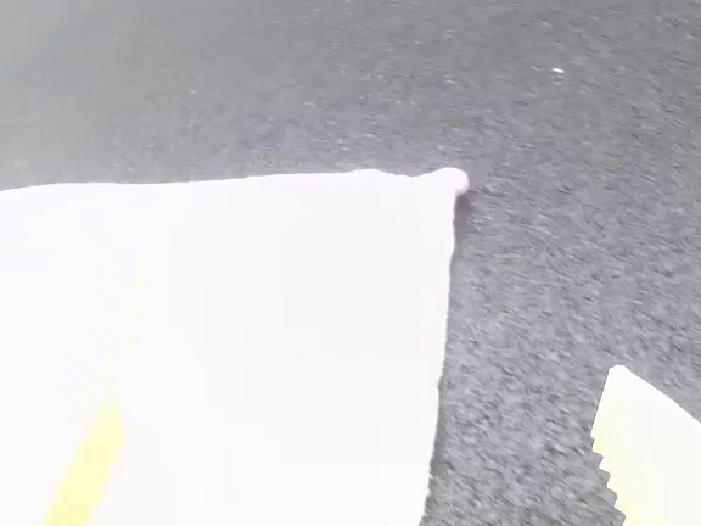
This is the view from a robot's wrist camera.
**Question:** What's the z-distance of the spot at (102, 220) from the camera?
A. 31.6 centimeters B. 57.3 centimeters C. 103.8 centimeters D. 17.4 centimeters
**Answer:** A.

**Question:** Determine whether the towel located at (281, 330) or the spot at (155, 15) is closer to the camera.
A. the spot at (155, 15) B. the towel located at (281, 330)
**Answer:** B.

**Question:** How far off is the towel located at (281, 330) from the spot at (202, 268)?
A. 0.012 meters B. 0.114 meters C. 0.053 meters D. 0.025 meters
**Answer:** C.

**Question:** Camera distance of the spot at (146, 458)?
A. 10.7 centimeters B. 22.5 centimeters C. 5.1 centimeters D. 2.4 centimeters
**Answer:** B.

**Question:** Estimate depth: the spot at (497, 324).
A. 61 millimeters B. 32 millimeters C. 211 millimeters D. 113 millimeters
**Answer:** C.

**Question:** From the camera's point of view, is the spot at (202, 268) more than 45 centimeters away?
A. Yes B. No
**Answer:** B.

